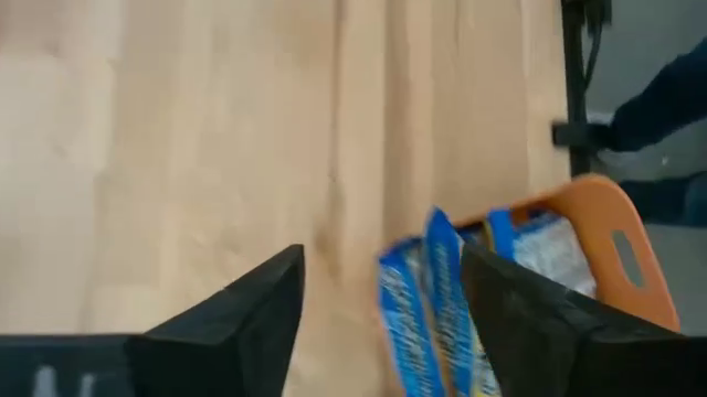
- nearer of pixel (481, 138) and pixel (646, 283): Pixel (646, 283).
- less depth (pixel (598, 229) vs pixel (630, 25)): Pixel (598, 229).
- pixel (544, 221) vs pixel (389, 286) farther: Pixel (544, 221).
- camera range to pixel (55, 211): 0.287 meters.
- pixel (630, 25)–pixel (55, 211) distance: 1.696 meters.
- point-to-point distance pixel (389, 286)–pixel (646, 283): 0.198 meters.
- 3D distance between pixel (544, 221) and pixel (598, 229): 0.049 meters.
